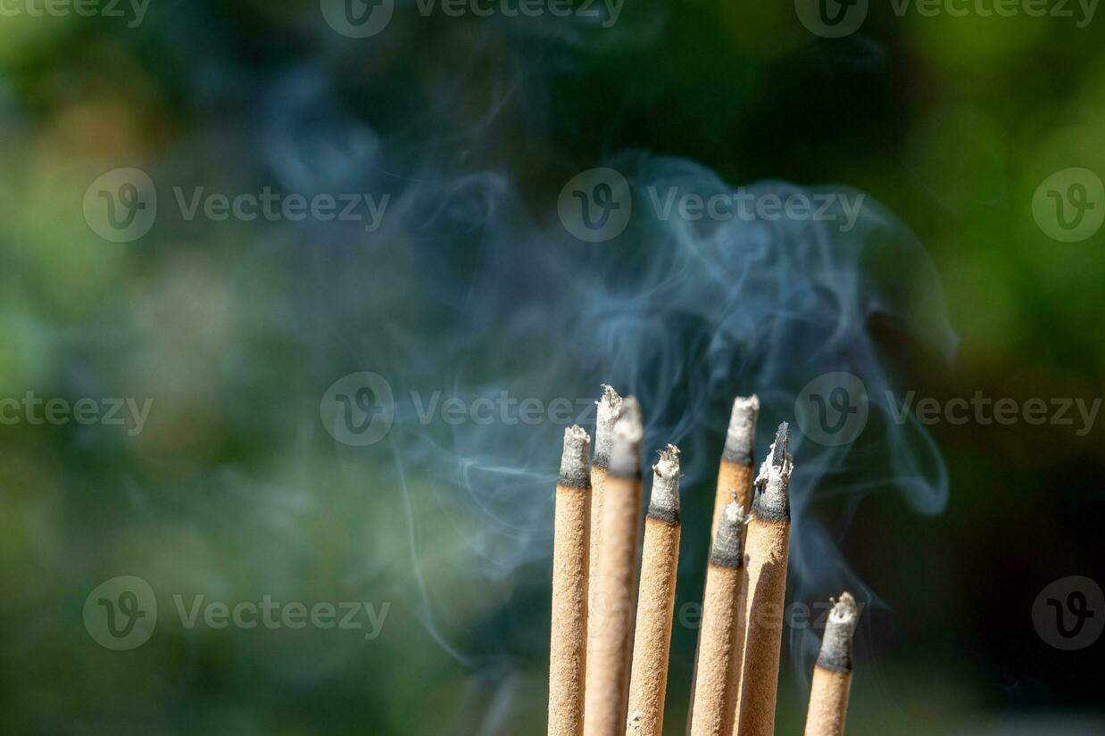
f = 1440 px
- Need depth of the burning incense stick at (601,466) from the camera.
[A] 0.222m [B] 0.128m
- B
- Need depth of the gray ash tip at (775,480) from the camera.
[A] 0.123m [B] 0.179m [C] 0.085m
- A
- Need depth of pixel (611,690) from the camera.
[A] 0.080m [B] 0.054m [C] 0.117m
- C
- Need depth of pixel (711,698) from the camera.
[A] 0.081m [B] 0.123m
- B
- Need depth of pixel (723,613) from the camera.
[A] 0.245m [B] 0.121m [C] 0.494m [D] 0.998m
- B
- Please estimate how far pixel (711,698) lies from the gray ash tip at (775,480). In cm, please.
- 1.9cm.
